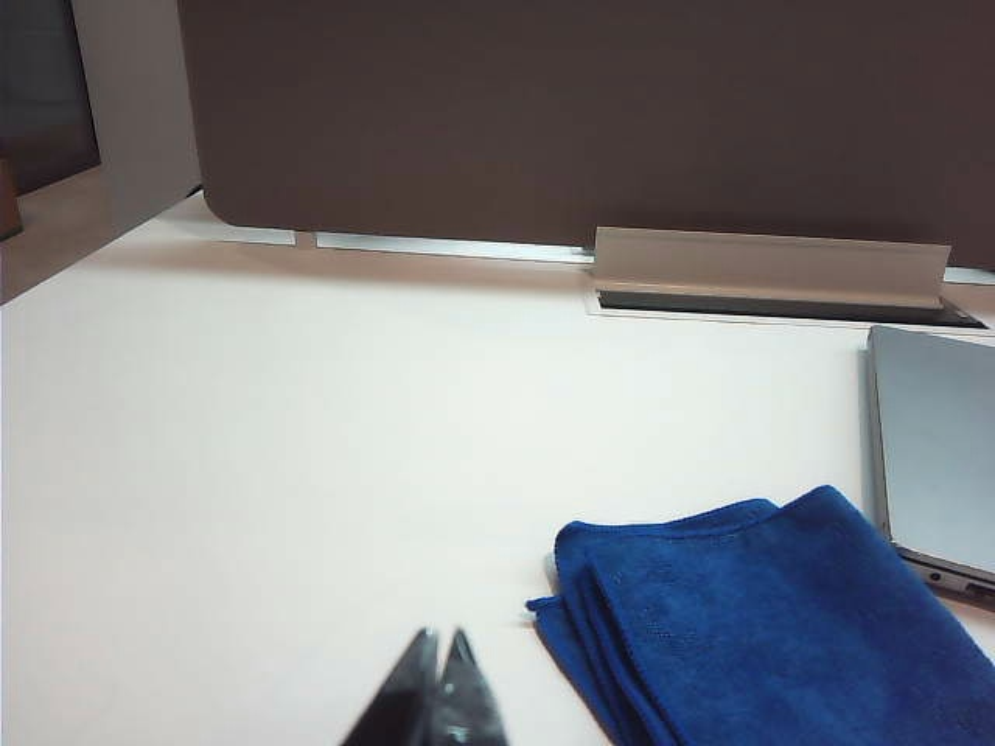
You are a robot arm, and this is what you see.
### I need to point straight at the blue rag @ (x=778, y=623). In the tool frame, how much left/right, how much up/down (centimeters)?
12.3 cm right / 16.3 cm down

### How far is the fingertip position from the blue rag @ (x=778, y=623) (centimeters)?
~25.4 cm

